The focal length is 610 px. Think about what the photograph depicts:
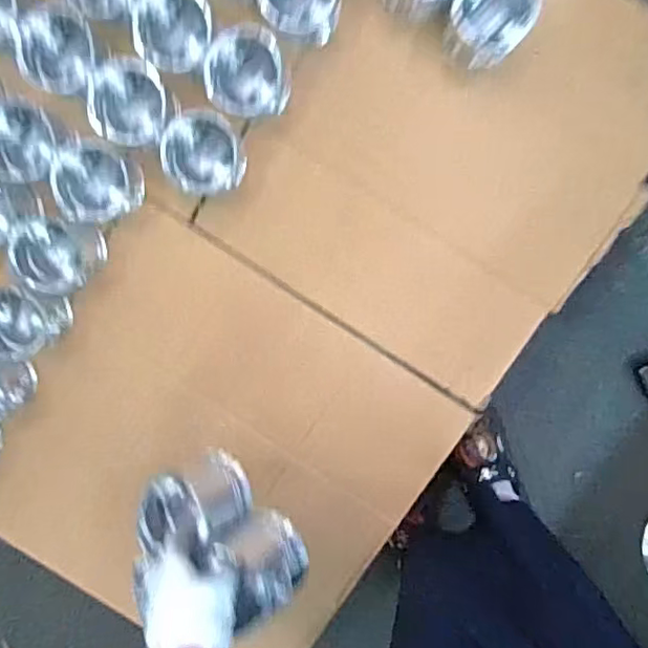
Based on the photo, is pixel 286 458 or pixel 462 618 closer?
pixel 462 618

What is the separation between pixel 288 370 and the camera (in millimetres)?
849

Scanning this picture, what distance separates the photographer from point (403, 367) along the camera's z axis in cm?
82.0

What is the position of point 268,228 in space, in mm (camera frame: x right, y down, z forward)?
(-75, -130, 823)

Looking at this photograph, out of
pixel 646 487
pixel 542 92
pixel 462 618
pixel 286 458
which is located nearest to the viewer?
pixel 462 618

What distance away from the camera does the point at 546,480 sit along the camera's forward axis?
3.504 ft

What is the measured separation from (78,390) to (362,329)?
0.414 metres

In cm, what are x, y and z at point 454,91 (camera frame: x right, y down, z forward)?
(16.5, -29.3, 76.5)

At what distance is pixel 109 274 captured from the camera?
84.1cm

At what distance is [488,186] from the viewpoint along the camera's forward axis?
0.792 meters

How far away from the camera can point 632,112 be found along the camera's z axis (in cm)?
76.6

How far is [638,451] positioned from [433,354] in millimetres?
492

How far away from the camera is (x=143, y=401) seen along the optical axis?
0.861 m

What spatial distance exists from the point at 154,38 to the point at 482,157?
1.424 feet

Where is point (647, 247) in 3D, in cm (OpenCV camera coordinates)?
(54.5, -12.8, 102.2)

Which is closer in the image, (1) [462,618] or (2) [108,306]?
(1) [462,618]

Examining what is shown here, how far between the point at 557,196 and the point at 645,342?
15.67 inches

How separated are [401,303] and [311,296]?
0.121m

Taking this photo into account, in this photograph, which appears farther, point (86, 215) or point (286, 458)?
point (286, 458)

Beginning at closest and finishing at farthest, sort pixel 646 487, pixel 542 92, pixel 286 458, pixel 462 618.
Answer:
pixel 462 618 → pixel 542 92 → pixel 286 458 → pixel 646 487

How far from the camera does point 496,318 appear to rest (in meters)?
0.815

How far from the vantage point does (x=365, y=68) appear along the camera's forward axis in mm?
768

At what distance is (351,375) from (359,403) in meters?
0.040
